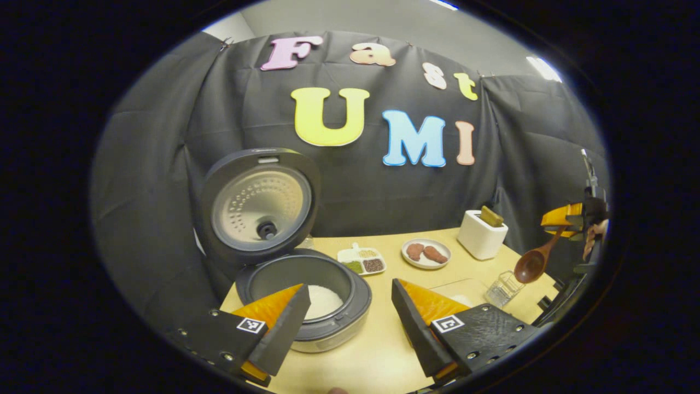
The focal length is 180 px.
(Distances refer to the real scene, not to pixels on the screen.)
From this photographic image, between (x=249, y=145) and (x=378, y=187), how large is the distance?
0.656 m

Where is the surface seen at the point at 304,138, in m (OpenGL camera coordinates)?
(-0.204, 0.323, -0.701)

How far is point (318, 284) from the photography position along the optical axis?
420 mm

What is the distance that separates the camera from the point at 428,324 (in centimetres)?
6.8

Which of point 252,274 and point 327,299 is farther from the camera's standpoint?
point 327,299

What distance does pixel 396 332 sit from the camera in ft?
1.018

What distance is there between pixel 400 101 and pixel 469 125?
1.671 ft

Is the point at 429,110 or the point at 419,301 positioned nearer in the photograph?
the point at 419,301

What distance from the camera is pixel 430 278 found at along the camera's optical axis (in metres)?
0.524

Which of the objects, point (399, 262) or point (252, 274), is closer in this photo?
point (252, 274)

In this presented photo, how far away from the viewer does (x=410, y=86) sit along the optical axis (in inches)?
27.31

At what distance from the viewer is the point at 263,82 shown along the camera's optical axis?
0.567 meters

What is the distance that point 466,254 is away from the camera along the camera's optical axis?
2.141 ft

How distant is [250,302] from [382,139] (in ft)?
2.744

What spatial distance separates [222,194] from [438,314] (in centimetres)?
31.4

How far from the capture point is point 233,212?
268mm

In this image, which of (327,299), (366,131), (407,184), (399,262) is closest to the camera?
(327,299)

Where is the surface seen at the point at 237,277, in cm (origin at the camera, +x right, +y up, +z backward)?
(-25.1, -18.5, -29.3)

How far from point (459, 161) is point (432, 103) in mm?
418

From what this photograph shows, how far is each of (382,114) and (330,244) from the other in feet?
2.425

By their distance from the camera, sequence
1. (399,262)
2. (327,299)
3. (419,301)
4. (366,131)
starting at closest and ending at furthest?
(419,301), (327,299), (399,262), (366,131)

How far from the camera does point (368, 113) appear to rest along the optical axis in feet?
2.344

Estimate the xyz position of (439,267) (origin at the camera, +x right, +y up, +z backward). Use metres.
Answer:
(0.341, -0.277, -0.565)
